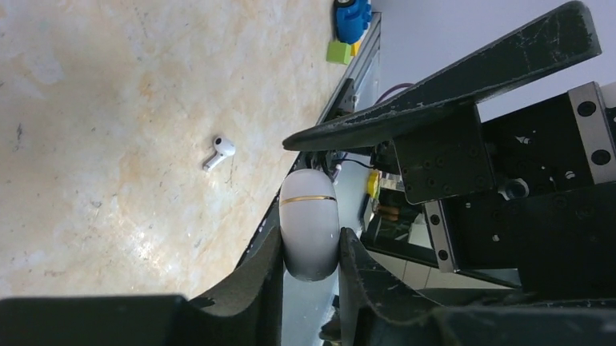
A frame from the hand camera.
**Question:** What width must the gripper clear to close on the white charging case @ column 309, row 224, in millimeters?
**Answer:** Roughly 22 mm.

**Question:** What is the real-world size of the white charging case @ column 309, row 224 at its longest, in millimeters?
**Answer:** Looks like 43 mm.

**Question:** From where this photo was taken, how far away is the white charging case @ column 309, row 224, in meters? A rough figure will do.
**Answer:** About 0.12 m from the camera.

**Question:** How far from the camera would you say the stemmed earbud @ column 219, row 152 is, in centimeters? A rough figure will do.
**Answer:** Somewhere near 27 cm.

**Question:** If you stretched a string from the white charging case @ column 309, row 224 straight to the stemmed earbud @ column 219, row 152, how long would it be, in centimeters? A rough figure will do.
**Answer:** Roughly 17 cm in a straight line.

